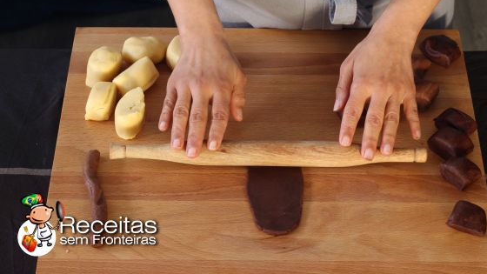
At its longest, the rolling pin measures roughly 0.39 m.
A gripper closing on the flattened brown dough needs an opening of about 0.07 m.
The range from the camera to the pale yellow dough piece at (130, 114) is 1.30 m.
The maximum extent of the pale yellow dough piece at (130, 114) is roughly 0.07 m.
